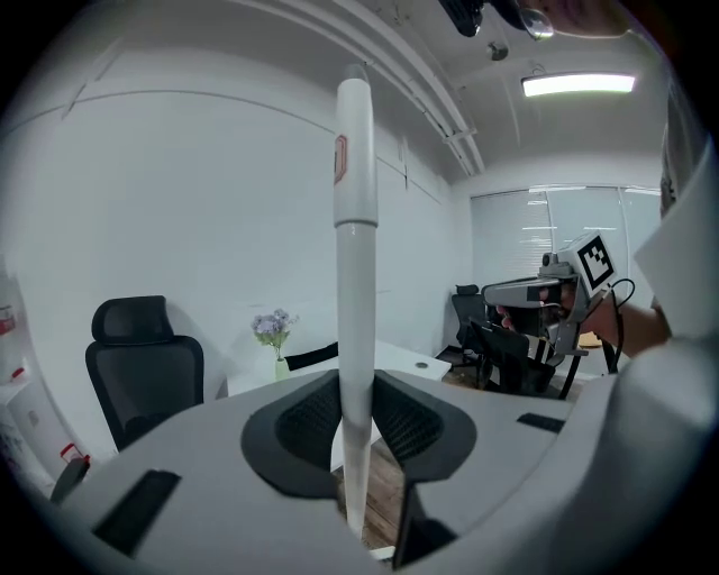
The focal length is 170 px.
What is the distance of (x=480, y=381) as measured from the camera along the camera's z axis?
59.86 inches

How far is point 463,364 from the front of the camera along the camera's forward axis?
1826mm

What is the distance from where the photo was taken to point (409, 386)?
7.9cm

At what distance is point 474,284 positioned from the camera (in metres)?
2.067

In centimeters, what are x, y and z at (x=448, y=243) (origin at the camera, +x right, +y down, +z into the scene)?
(123.5, -60.6, 206.6)

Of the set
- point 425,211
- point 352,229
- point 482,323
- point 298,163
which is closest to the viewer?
point 352,229

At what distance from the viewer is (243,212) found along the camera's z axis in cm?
59.4

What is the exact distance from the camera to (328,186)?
0.855 m

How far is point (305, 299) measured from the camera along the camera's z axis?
0.823m

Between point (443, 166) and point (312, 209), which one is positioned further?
point (443, 166)

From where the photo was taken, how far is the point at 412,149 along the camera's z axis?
1.466 meters

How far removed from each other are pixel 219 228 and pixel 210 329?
0.403 m

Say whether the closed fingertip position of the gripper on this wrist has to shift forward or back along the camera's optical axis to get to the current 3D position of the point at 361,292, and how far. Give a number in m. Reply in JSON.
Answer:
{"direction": "back", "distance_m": 0.024}

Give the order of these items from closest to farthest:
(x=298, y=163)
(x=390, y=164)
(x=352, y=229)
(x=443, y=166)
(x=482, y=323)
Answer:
(x=352, y=229) < (x=298, y=163) < (x=482, y=323) < (x=390, y=164) < (x=443, y=166)

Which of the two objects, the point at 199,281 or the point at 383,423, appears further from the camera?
the point at 199,281

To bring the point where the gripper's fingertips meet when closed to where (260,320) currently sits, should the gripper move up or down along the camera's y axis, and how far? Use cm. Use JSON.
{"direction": "down", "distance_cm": 6.5}

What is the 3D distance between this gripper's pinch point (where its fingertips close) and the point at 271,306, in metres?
0.721

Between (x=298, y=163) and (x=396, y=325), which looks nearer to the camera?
(x=298, y=163)

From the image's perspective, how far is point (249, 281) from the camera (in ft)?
2.117

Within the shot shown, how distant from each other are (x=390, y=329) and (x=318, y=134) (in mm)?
1423

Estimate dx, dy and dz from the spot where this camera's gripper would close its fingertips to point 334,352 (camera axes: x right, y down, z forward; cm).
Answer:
(-12.8, 29.1, 76.6)

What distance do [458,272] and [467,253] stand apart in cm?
30.3

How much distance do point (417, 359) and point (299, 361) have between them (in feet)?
1.928

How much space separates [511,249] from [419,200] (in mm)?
1428

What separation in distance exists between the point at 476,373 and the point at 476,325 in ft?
3.735

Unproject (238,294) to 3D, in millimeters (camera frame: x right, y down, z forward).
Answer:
(-484, 27, 616)

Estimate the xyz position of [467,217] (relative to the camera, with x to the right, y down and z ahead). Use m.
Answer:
(1.589, -1.016, 2.062)
